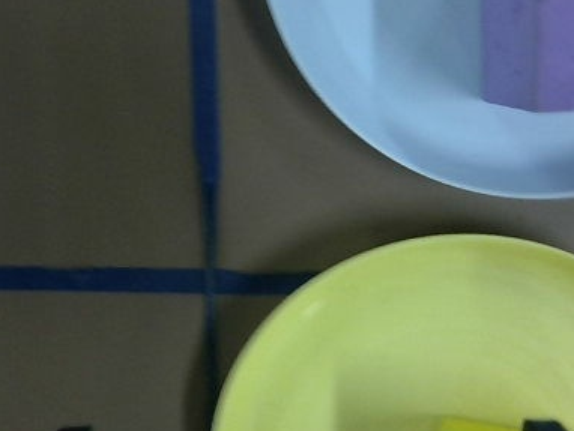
pixel of the yellow plate: (370, 337)
camera range to the light blue plate at (370, 23): 24.8 cm
point (364, 323) depth value: 26.8 cm
point (108, 65) to point (326, 391) straight line: 15.0 cm
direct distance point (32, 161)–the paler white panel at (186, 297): No paler white panel in view
